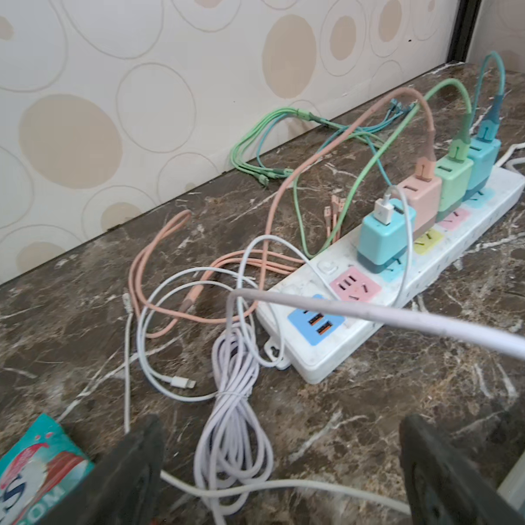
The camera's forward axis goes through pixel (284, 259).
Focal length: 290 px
how far is the teal cube-shaped charger plug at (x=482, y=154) from the camera along each axis (x right, y up, z backward)? give three numbers in inches.
Answer: (7.1, 3.6, -10.4)
What translation, in inches, carries the fingertip point onto the long power strip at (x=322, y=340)? Express it along the camera axes: x right, y up, z backward.
Answer: (1.2, -0.1, -5.0)
